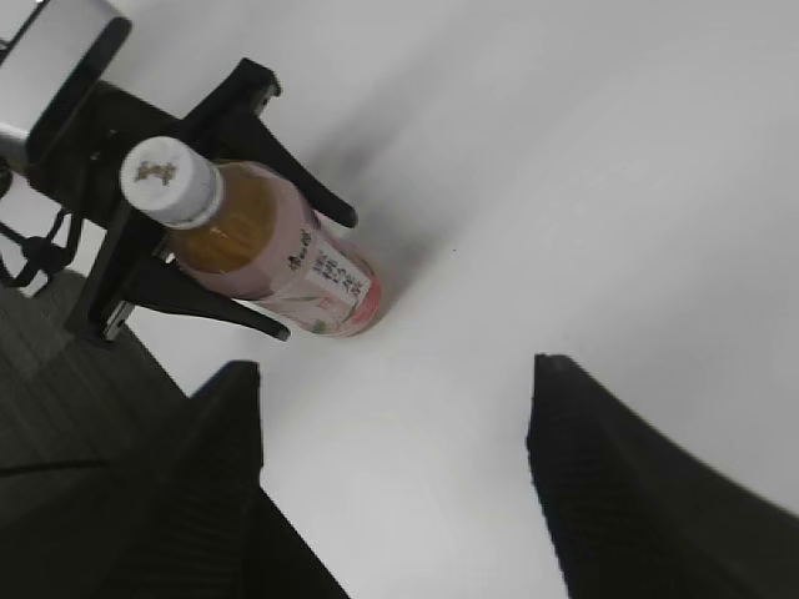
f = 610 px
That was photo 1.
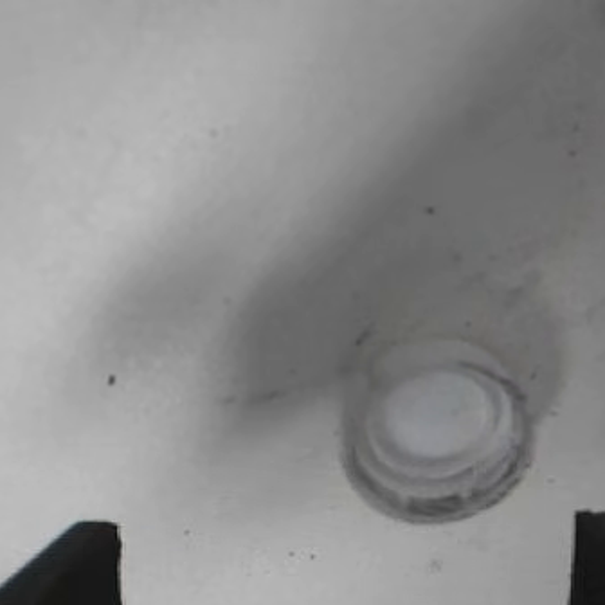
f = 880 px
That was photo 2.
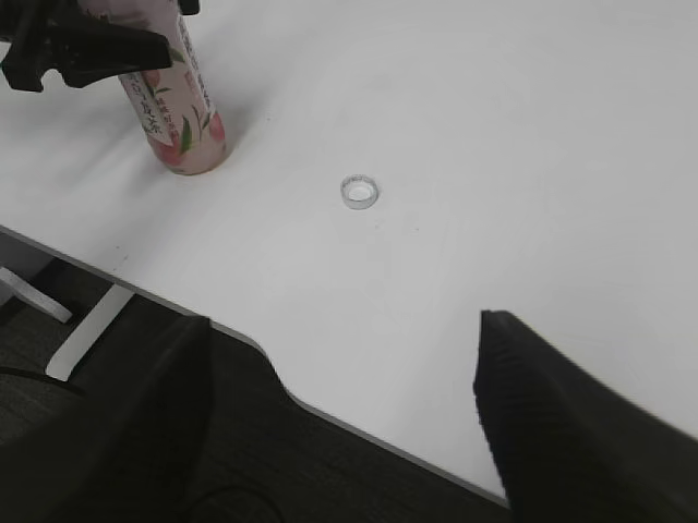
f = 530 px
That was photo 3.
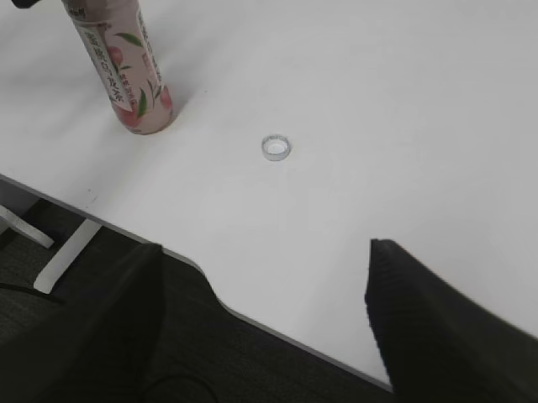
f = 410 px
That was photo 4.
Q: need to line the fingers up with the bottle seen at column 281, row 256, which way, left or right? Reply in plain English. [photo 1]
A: To reach the bottle seen at column 281, row 256, the hand has to go left.
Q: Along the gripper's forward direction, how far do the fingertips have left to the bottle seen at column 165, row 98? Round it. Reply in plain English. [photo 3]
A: Projected onto the approach axis, the distance from the fingertips to the bottle seen at column 165, row 98 comes to 30 cm.
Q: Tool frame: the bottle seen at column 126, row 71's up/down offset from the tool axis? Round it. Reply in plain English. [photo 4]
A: The up/down offset of the bottle seen at column 126, row 71 from the tool axis, in the gripper's frame, is 1 cm up.
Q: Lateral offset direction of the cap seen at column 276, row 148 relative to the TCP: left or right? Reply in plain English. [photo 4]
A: The cap seen at column 276, row 148 is positioned to the gripper's right.
